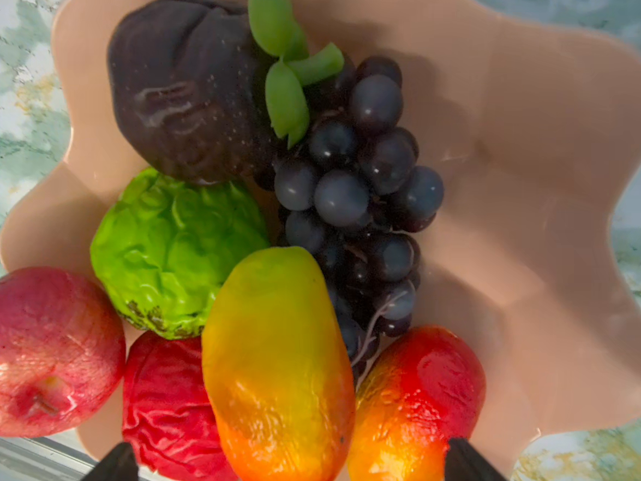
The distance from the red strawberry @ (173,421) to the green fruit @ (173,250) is 0.063 m.
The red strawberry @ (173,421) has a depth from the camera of 0.134 m.
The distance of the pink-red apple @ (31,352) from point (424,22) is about 0.170 m.
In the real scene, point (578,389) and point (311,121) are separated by 0.135 m, point to point.
